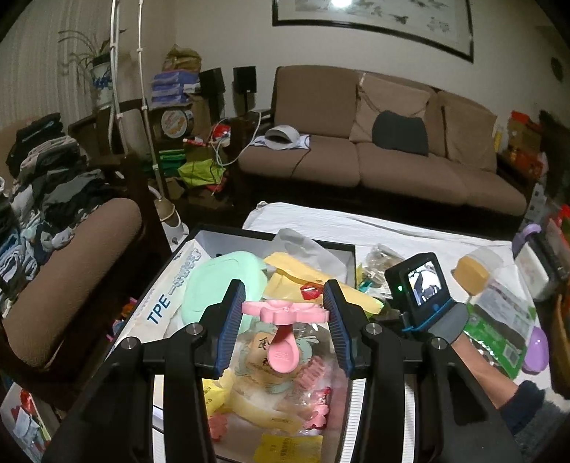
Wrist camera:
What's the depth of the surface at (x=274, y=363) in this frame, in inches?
4.3 inches
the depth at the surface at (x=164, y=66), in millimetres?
1269 millimetres
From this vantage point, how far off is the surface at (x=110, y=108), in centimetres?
67.6 centimetres
